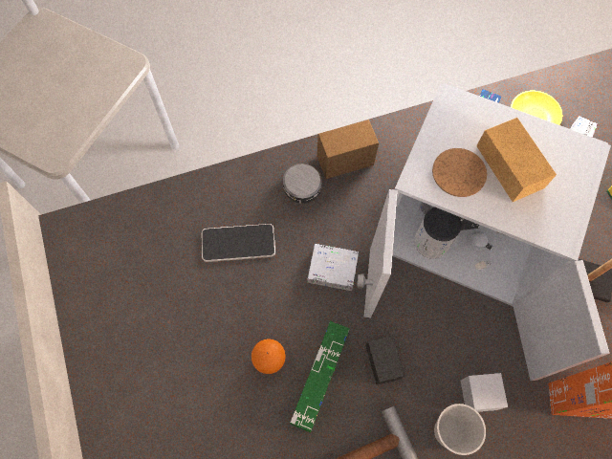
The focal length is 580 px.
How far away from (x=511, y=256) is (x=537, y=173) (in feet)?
1.11

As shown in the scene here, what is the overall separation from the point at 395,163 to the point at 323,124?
2.695 feet

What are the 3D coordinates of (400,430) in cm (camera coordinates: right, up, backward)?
(17.4, -37.2, -107.3)

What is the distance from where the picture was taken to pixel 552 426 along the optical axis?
1.10 meters

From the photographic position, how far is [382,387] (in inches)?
44.41

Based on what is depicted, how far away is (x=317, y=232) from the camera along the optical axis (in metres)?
1.25

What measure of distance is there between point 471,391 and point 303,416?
313mm

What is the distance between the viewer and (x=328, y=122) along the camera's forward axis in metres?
2.09

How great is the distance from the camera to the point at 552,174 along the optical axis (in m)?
0.92

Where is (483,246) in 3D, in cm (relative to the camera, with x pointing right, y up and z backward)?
(37.1, -3.5, -121.2)

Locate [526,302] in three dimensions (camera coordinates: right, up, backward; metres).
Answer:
(0.426, -0.141, -1.120)

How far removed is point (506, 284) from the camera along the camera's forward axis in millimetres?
1199

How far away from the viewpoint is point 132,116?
2100mm

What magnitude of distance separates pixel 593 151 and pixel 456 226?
272 mm

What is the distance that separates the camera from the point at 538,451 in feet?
3.56

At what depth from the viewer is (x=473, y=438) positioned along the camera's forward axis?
1049mm

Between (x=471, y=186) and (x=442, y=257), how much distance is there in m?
0.29

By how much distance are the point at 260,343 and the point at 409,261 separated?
1.170 ft
